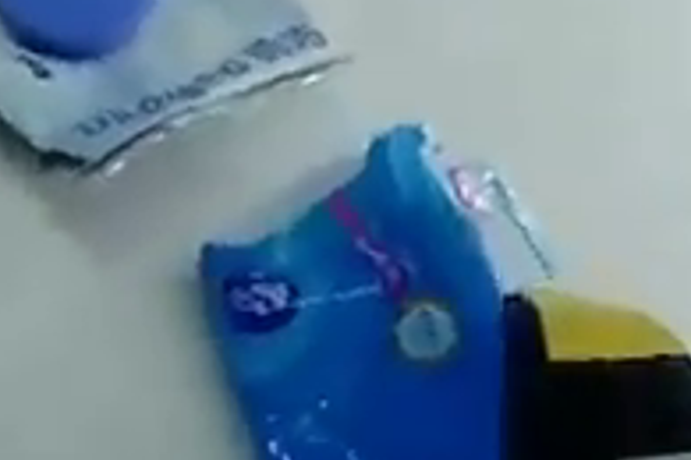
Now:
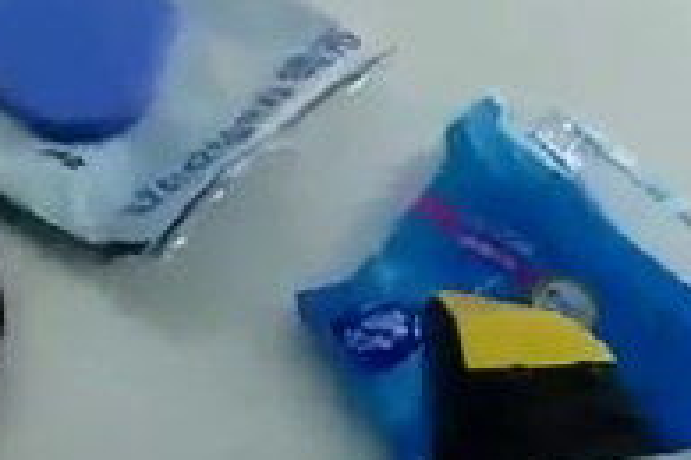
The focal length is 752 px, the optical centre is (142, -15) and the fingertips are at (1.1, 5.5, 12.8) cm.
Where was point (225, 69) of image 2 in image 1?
[199, 30]
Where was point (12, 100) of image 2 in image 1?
[3, 3]
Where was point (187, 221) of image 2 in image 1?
[126, 153]
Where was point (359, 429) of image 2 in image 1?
[222, 380]
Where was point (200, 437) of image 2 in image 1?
[84, 344]
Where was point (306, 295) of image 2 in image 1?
[211, 248]
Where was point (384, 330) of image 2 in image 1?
[266, 298]
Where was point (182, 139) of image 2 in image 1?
[143, 82]
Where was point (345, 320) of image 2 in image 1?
[236, 280]
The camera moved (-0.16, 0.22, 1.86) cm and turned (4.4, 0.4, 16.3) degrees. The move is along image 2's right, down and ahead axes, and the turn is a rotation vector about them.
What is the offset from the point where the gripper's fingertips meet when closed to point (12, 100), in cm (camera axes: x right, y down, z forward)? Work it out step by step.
In image 1: (3, 3)
Lens distortion: small
Corrected for the turn = (3, 3) rotated by (-4.4, -0.4, -16.3) degrees = (16, 100)
Shift in x = 16 - 12 = 4 px, too small to triangulate
Depth ≈ 22.6 cm
Right of the camera = (x - centre x) · depth / focal length = (12 - 142) · 22.6 / 752 = -3.9 cm
Down from the camera = (y - centre y) · depth / focal length = (100 - (-15)) · 22.6 / 752 = 3.5 cm
Offset = (right, down, depth) - fingertips = (-3.9, 3.5, 22.6) - (1.1, 5.5, 12.8) = (-5.0, -2.0, 9.8) cm
Is that point where the fingertips would close? no
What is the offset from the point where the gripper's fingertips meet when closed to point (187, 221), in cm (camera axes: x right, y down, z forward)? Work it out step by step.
In image 1: (126, 153)
Lens distortion: too large to triangulate
Depth ≈ 16.6 cm
Right of the camera ≈ 1.0 cm
Down from the camera ≈ 5.4 cm
Offset = (right, down, depth) - fingertips = (1.0, 5.4, 16.6) - (1.1, 5.5, 12.8) = (-0.1, -0.1, 3.8) cm
Is that point where the fingertips would close? no
